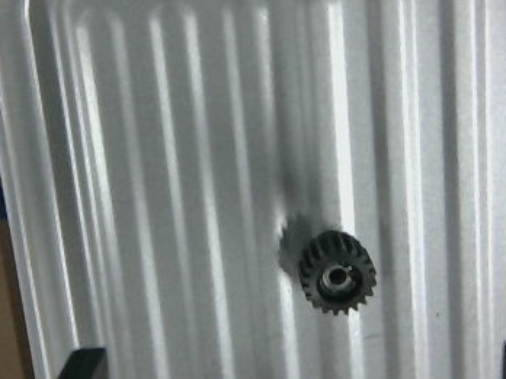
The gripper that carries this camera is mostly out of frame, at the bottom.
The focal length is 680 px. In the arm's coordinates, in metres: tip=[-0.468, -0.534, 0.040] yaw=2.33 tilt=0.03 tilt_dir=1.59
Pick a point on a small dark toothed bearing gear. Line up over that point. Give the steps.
Small dark toothed bearing gear: pixel (338, 272)
Spot straight below the gripper: (287, 288)
Offset right in the image ≈ 0.014 m
Offset up in the image ≈ 0.007 m
Image right, in the arm's axes = (cos(yaw), sin(yaw)) = (cos(2.33), sin(2.33)) = (-0.688, 0.725)
Image up, in the arm's axes = (-sin(yaw), cos(yaw)) = (-0.725, -0.688)
Move = offset right × image right + offset up × image up = 0.014 × (-0.688, 0.725) + 0.007 × (-0.725, -0.688) = (-0.015, 0.005) m
New position = tip + move = (-0.468, -0.534) + (-0.015, 0.005) = (-0.483, -0.529) m
Length of the move = √((-0.015)² + 0.005²) = 0.016 m
Lined up to begin with (within 0.02 m)? 0.016 < 0.02, so yes
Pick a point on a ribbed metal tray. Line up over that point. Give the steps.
Ribbed metal tray: pixel (434, 64)
Spot straight below the gripper: (287, 288)
Offset right in the image ≈ 0.043 m
Offset up in the image ≈ 0.067 m
Image right, in the arm's axes = (cos(yaw), sin(yaw)) = (cos(2.33), sin(2.33)) = (-0.688, 0.725)
Image up, in the arm's axes = (-sin(yaw), cos(yaw)) = (-0.725, -0.688)
Move = offset right × image right + offset up × image up = 0.043 × (-0.688, 0.725) + 0.067 × (-0.725, -0.688) = (-0.078, -0.015) m
New position = tip + move = (-0.468, -0.534) + (-0.078, -0.015) = (-0.546, -0.549) m
Length of the move = √((-0.078)² + (-0.015)²) = 0.079 m
Lined up to begin with (within 0.02 m)? 0.079 ≥ 0.02, so no
